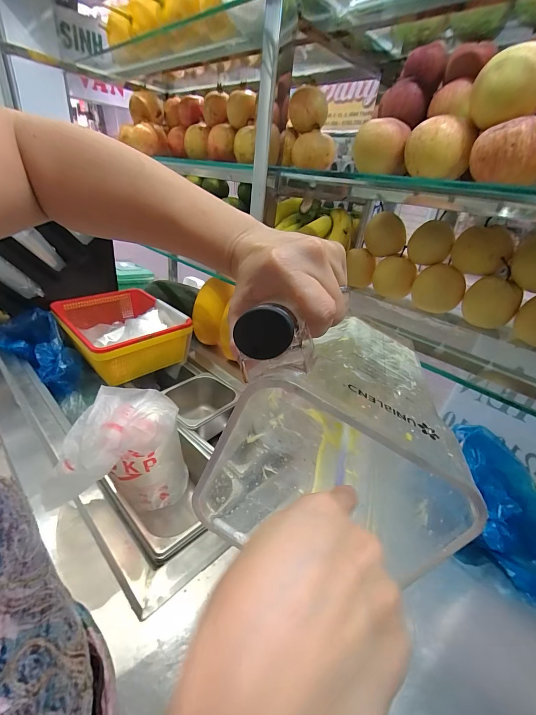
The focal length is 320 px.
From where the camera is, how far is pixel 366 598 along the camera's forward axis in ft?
0.401

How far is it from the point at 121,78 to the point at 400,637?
4.366ft

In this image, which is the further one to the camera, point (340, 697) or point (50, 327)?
point (50, 327)

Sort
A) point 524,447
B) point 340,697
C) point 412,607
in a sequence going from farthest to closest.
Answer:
point 524,447, point 412,607, point 340,697

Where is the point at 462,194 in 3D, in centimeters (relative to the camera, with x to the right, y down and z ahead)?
(22.8, -19.0, 37.2)

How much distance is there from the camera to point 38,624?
0.205 metres

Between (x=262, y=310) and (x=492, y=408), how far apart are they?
2.178 ft

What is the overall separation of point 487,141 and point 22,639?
1.845 feet

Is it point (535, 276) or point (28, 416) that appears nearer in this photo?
point (535, 276)

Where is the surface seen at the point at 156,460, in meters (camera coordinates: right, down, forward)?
(-0.187, 0.174, 0.536)

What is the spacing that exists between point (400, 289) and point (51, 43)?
100.76 inches

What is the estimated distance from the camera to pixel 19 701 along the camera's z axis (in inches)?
6.62

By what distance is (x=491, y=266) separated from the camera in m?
0.528

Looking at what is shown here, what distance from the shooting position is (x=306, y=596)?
11.5 centimetres

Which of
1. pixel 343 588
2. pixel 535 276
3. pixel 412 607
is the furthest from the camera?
pixel 535 276

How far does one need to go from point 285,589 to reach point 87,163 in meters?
0.281

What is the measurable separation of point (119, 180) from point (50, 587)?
0.962ft

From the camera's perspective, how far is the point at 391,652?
0.381 ft

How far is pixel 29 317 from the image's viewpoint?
2.842ft

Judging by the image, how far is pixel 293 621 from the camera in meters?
0.109

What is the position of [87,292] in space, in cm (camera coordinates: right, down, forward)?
(-55.9, -20.0, 98.6)

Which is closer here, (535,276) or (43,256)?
(535,276)

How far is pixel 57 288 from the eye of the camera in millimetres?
931
